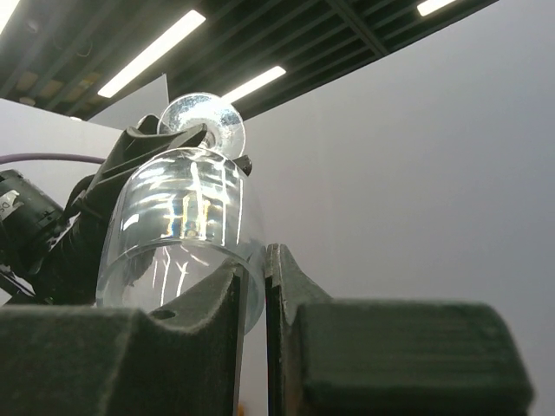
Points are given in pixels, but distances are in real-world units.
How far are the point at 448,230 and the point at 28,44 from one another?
2.680 m

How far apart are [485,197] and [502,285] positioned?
13.4 centimetres

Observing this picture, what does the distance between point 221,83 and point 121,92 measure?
2.556 ft

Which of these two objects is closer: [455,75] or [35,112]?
[455,75]

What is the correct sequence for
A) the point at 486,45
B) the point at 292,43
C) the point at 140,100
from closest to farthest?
the point at 486,45, the point at 140,100, the point at 292,43

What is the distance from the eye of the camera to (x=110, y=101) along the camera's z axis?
2743 millimetres

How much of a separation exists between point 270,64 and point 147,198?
265.3cm

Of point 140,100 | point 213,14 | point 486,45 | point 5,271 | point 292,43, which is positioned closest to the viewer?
point 5,271

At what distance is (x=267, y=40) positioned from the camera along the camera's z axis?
2.333 metres

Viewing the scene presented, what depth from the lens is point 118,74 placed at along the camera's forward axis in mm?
2391

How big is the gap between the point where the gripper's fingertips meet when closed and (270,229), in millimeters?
641

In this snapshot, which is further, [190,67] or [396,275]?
[190,67]

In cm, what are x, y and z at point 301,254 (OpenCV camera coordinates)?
(4.9, 9.2, 72.8)

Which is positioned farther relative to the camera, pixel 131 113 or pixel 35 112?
pixel 131 113

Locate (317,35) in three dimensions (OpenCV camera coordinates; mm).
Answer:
(266, -1180, 2270)

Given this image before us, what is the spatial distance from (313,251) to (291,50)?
2093 millimetres

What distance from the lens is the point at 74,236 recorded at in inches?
9.93

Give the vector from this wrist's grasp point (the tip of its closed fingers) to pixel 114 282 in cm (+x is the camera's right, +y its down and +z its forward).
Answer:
(-5.0, 0.8, -2.9)

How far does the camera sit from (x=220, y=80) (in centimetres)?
271.3

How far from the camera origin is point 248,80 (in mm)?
2692

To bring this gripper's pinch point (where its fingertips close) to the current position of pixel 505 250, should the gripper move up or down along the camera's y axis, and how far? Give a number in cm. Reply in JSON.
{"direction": "down", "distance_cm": 4.1}

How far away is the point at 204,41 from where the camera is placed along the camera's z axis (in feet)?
7.519

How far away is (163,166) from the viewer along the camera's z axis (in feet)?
0.453

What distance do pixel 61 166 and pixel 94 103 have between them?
241.8 cm

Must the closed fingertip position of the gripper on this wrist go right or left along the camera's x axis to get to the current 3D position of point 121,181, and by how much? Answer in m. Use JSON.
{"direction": "left", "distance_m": 0.084}

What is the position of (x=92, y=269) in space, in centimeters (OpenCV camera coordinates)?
(-14.0, 4.4, 25.5)

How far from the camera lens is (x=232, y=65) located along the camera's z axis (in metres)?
2.559
